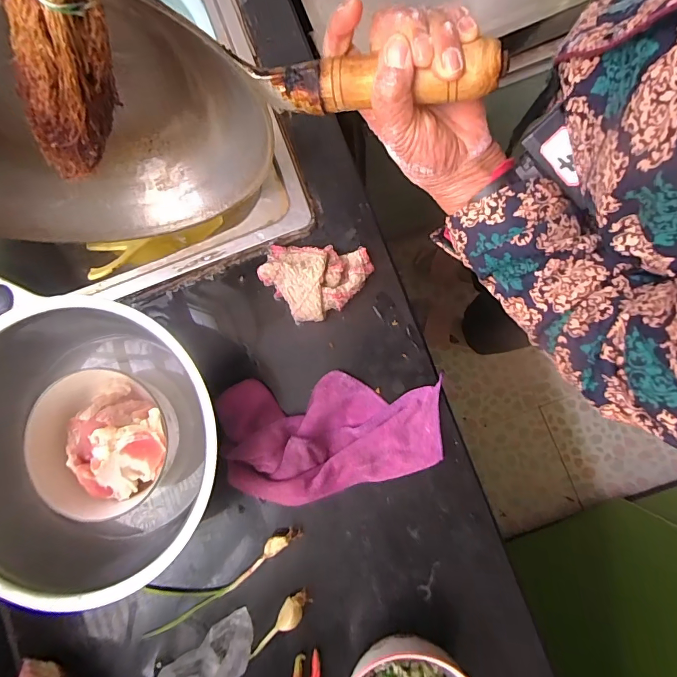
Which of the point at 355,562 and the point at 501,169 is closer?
the point at 501,169

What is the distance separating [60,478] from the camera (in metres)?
0.389

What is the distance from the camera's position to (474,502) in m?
0.428

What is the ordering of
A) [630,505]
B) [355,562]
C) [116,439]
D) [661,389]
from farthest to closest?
[630,505]
[355,562]
[116,439]
[661,389]

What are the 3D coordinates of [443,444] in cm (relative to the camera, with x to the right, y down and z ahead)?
(10.9, 10.9, 42.3)

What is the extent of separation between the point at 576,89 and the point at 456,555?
408 millimetres

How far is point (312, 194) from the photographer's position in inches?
17.90

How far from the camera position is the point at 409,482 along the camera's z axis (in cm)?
42.7

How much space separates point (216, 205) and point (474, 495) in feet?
1.404

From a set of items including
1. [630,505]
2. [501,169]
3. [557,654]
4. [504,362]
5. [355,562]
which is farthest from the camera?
[504,362]

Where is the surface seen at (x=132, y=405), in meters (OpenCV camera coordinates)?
(-0.208, 0.067, 0.414)

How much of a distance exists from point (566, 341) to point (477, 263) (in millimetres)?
86

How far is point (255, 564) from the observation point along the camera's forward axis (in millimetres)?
429

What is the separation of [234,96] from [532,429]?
1179 millimetres

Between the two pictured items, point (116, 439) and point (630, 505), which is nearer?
point (116, 439)

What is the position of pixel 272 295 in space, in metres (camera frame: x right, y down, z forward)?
(-0.073, -0.047, 0.454)

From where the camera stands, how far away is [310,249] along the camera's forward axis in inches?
17.47

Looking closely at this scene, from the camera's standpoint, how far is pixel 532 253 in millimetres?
290

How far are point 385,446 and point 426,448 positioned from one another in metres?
0.043

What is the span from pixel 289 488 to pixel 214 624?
16.6 cm

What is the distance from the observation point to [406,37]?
233 millimetres

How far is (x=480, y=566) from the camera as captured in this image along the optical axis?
406 mm

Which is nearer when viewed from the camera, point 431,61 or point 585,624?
point 431,61
